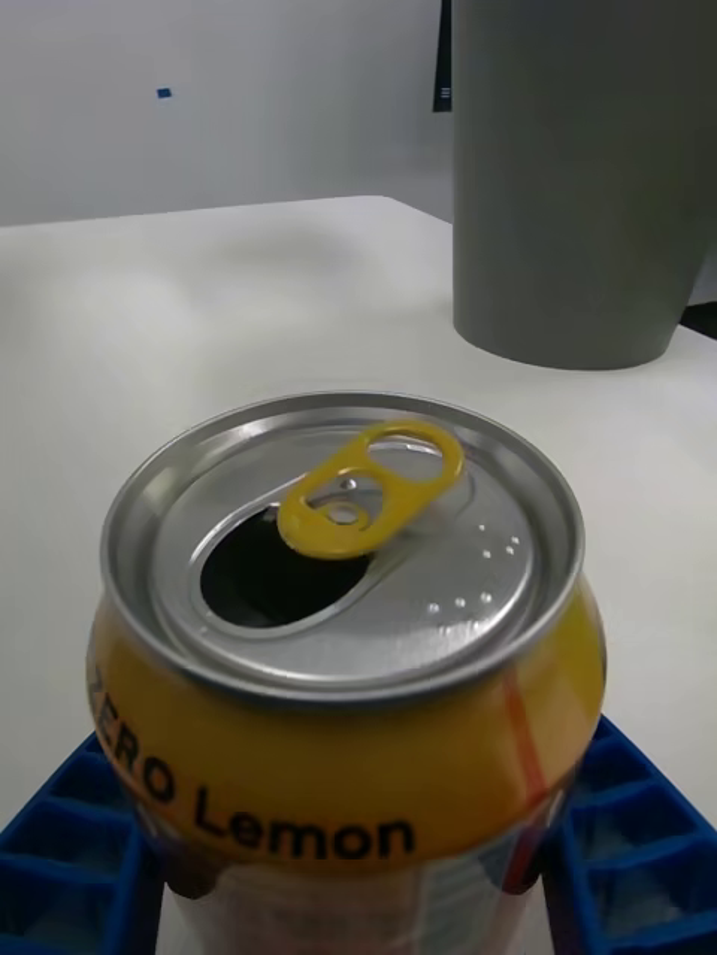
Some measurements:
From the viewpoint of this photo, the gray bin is 30.7 cm away.
